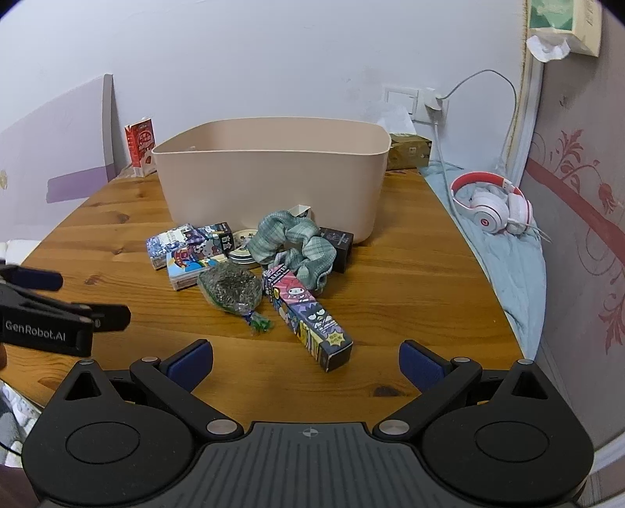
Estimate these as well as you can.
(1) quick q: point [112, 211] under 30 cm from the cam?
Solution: No
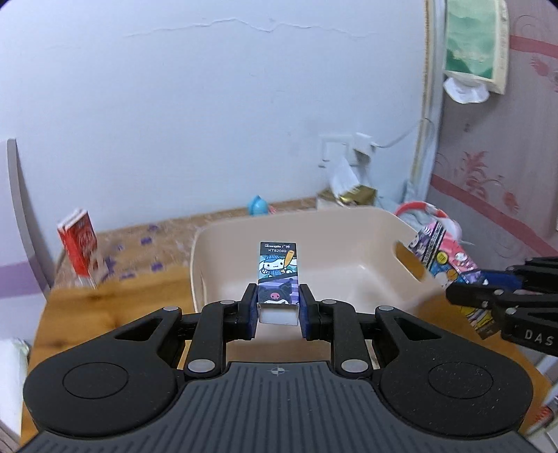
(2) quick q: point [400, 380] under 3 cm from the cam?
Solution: No
